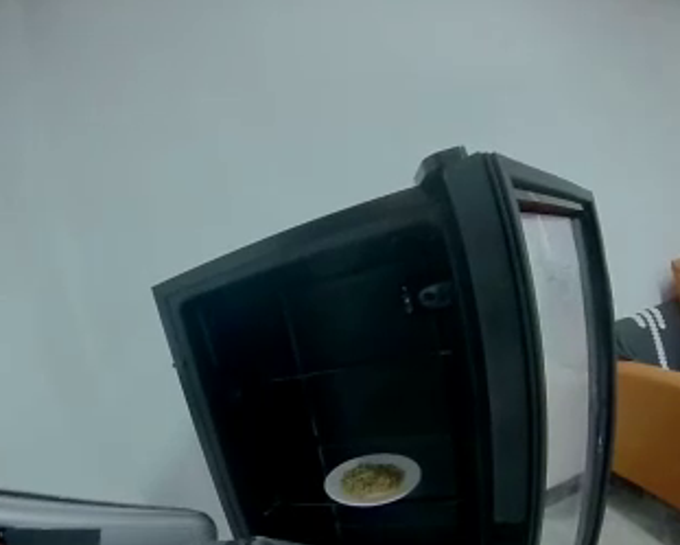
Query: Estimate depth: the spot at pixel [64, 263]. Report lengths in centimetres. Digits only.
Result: 78.7
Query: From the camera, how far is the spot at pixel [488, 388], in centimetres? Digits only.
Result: 26.9
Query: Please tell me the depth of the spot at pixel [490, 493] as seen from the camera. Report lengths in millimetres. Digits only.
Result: 272
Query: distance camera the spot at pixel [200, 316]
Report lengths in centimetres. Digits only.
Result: 43.6
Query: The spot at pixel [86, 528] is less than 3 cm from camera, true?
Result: no
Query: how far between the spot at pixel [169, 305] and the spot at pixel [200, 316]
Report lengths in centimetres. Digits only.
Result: 4.7
